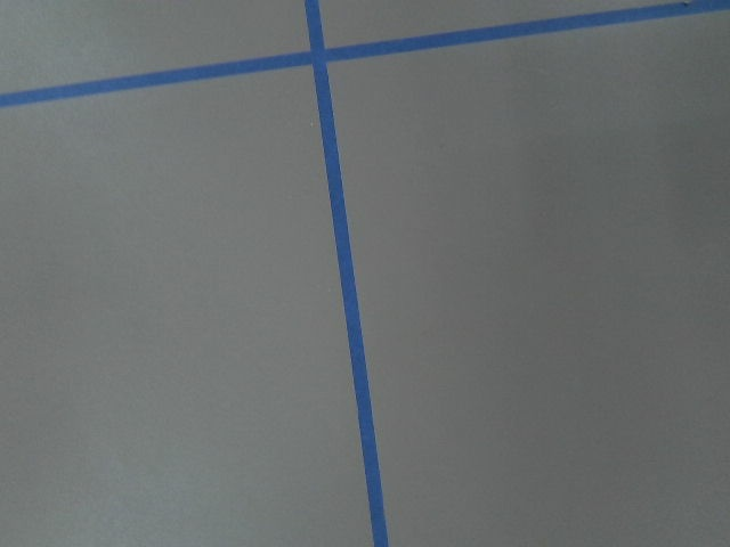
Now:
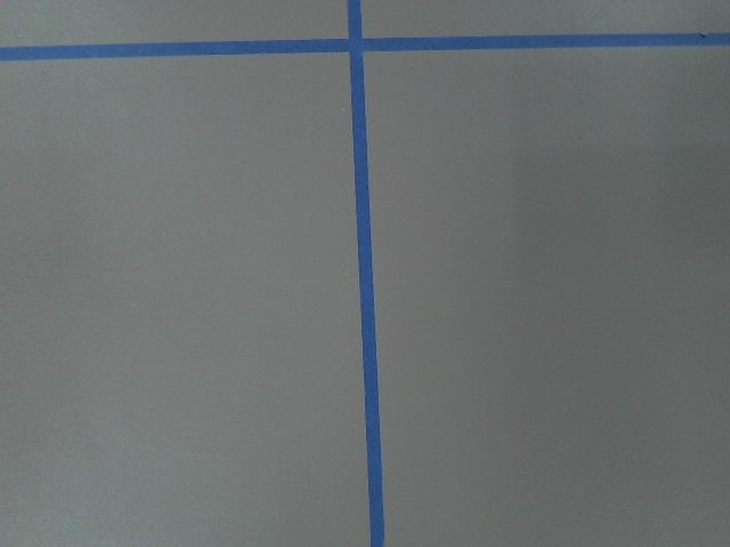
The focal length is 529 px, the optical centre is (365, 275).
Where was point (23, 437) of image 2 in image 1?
[29, 477]
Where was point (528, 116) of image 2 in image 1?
[503, 111]
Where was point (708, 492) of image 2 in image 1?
[726, 486]
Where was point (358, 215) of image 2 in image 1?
[336, 231]
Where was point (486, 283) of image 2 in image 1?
[473, 288]
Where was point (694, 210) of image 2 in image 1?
[688, 191]
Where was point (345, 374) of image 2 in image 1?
[336, 392]
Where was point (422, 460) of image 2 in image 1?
[422, 474]
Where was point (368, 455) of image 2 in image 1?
[367, 472]
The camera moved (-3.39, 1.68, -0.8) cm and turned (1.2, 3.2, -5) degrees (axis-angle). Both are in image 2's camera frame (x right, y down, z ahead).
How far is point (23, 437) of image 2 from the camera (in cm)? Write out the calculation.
Same point in image 1: (29, 477)
Lens distortion: small
Corrected for the turn = (29, 477) rotated by (-1.2, -3.2, 5) degrees = (-35, 465)
Parallax in x = -35 - 23 = -58 px
Pixels from centre = -35 - 365 = -400 px
Depth = (focal length · move right - pixels from centre · move ahead) / parallax = (529 · (-3.39) - (-400) · (-0.8)) / (-58) = (-1793.31 - 320) / (-58) = -2113.31 / (-58) = 36.4 cm
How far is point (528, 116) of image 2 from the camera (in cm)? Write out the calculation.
Same point in image 1: (503, 111)
Lens distortion: small
Corrected for the turn = (503, 111) rotated by (-1.2, -3.2, 5) degrees = (484, 136)
Parallax in x = 484 - 528 = -44 px
Pixels from centre = 484 - 365 = 119 px
Depth = (focal length · move right - pixels from centre · move ahead) / parallax = (529 · (-3.39) - 119 · (-0.8)) / (-44) = (-1793.31 - (-95.2)) / (-44) = -1698.11 / (-44) = 38.6 cm
